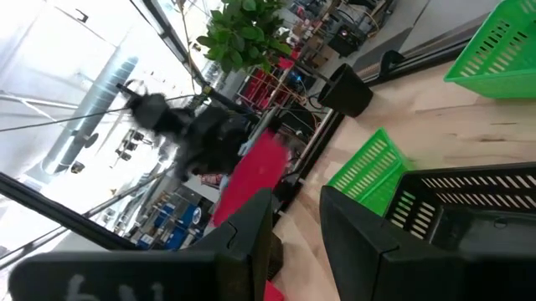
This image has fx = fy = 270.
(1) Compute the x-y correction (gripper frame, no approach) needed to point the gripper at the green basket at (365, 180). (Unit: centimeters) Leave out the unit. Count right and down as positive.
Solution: (13.5, 13.1)
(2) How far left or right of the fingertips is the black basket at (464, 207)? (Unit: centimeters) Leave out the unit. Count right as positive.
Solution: 18.0
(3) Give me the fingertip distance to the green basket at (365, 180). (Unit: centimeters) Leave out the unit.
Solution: 33.6
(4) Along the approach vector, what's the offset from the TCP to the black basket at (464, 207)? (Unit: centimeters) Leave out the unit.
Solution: 13.2
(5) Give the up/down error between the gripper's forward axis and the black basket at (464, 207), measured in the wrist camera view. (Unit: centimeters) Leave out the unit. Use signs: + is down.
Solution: 8.8
